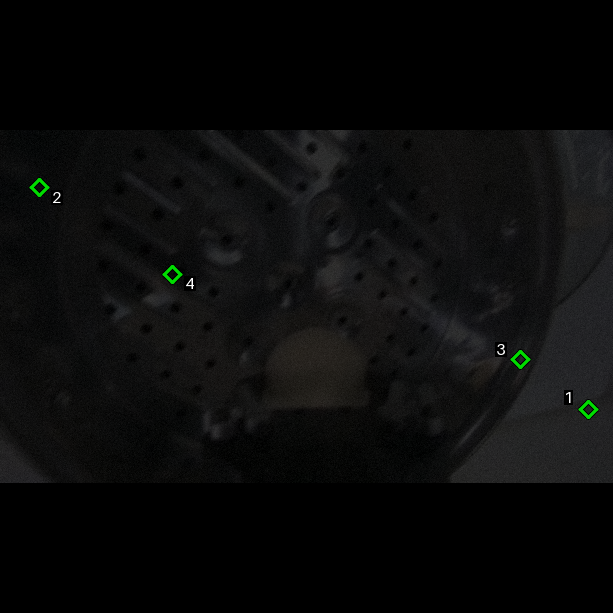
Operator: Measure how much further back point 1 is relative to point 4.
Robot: Just about 31.6 cm.
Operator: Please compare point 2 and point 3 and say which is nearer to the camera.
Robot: Point 2 is in front.
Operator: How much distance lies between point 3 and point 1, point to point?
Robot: 47.9 cm or so.
